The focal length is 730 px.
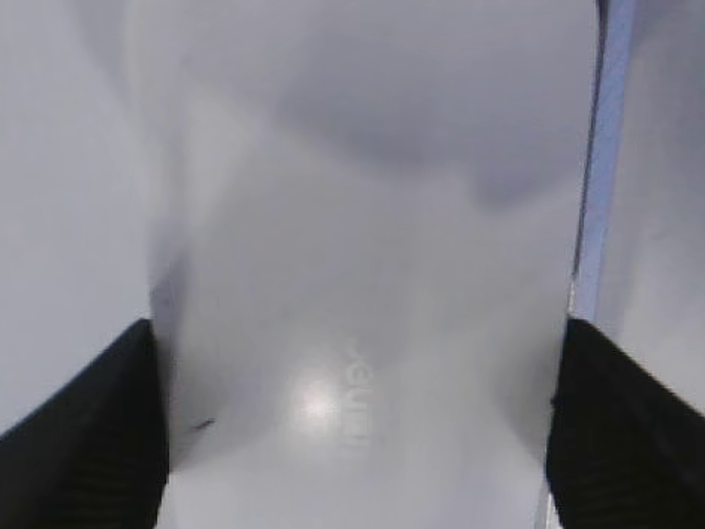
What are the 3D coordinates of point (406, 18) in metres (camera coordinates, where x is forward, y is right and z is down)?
(0.092, 0.007, -0.031)

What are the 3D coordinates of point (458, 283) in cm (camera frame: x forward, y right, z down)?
(10.5, 1.5, 0.3)

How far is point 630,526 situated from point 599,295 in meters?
0.077

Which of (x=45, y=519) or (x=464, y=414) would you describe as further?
(x=464, y=414)

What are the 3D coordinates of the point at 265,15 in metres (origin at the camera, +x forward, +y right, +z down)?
(0.092, -0.011, -0.032)

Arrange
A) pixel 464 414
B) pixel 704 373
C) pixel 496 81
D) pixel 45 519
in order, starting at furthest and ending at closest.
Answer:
pixel 704 373
pixel 464 414
pixel 496 81
pixel 45 519

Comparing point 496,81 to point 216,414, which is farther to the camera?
point 216,414

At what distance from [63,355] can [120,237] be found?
30mm

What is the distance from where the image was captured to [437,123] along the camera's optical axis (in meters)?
0.097

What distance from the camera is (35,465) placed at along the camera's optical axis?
0.080 metres

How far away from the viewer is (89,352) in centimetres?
15.2

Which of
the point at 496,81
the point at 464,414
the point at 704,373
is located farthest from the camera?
the point at 704,373

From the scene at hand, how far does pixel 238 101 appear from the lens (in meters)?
0.096

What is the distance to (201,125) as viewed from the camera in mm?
97

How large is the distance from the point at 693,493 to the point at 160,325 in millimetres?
72

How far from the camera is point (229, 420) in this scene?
115 mm

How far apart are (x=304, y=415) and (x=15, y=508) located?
0.161ft

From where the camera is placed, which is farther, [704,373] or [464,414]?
[704,373]

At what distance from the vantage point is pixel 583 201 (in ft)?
0.479

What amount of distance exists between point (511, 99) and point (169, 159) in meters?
0.046

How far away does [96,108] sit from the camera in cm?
12.7

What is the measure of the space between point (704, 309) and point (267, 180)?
0.110 m

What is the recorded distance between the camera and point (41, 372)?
0.153 metres
